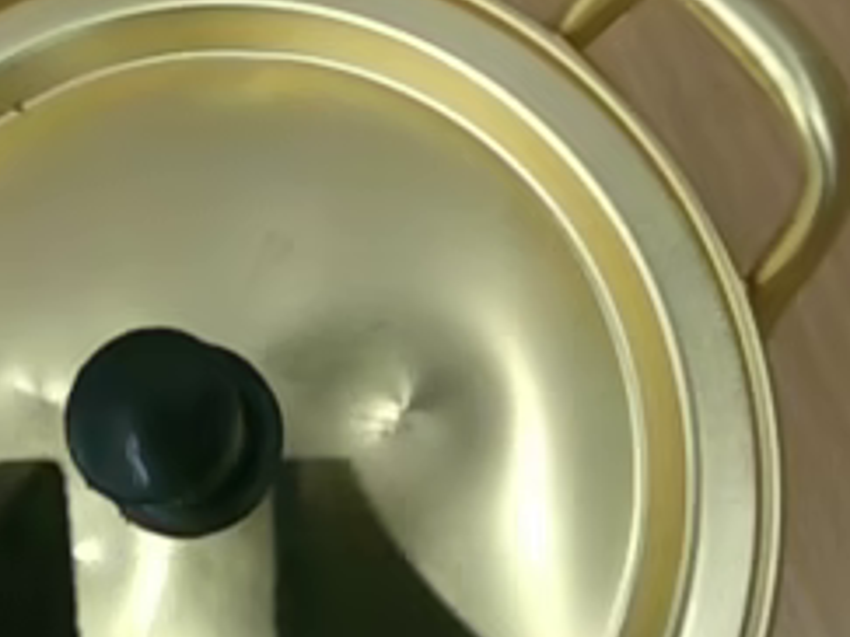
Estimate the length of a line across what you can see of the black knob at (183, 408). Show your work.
Physical span ≈ 2.5 cm
Endpoints: (136, 526), (209, 344)
Span in the image = √((209 − 136)² + (526 − 344)²) = 196 px
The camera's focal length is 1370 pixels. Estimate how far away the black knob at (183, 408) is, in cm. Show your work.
Depth = focal length × physical span / span in the image = 1370 × 2.5 / 196 = 17.5 cm
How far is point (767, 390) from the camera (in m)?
0.189
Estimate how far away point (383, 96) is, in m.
0.214
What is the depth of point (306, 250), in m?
0.209
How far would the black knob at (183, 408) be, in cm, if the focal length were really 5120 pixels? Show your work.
Depth = focal length × physical span / span in the image = 5120 × 2.5 / 196 = 65.3 cm
